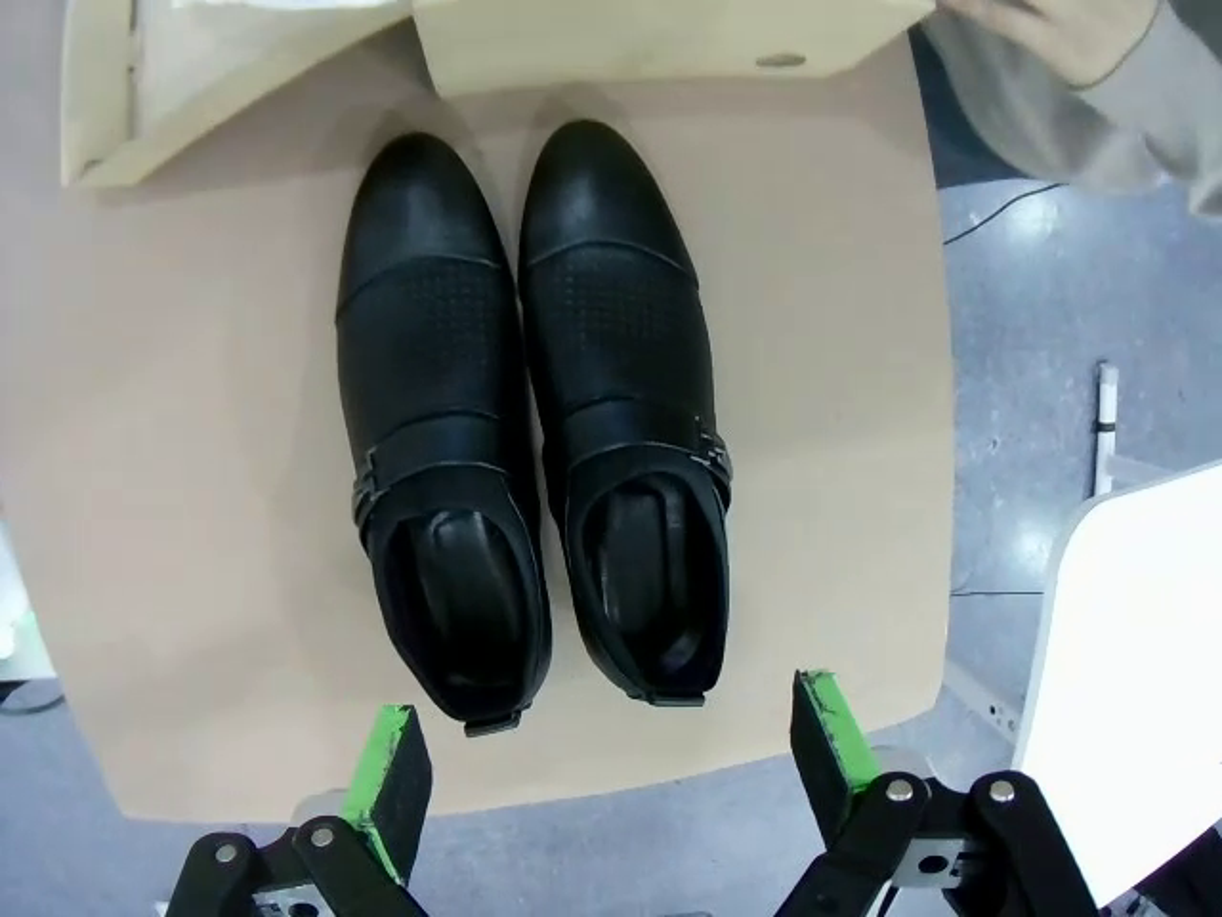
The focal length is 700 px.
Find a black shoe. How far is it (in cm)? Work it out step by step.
Pixel: (617, 335)
Edges: (544, 427), (712, 401)
Apparent size = √((712 − 544)² + (427 − 401)²) = 170 px
Real size ≈ 7.7 cm
Depth = focal length × real size ÷ apparent size = 700 × 7.7 ÷ 170 = 31.7 cm
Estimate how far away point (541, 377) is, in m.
0.290
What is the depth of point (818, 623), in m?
0.402
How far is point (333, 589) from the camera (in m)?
0.358
